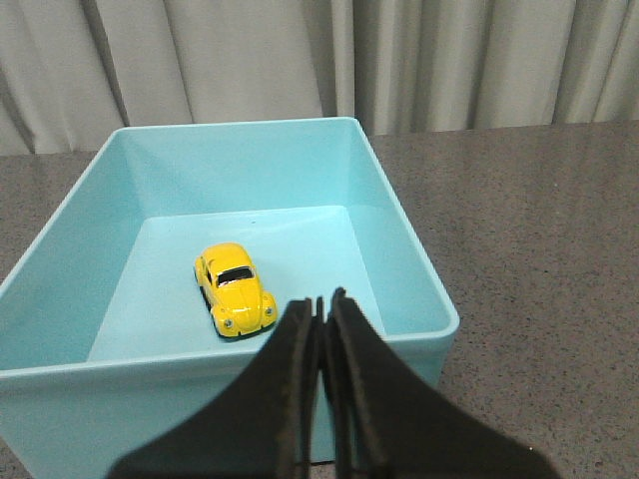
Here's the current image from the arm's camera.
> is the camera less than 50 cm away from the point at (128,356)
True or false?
True.
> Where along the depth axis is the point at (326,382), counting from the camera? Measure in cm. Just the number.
11.4
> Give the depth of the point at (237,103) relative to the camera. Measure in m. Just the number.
0.695
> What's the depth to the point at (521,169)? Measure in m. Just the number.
0.624
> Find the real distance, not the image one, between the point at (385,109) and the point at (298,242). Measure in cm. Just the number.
33.8
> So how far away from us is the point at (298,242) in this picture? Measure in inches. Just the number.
19.0
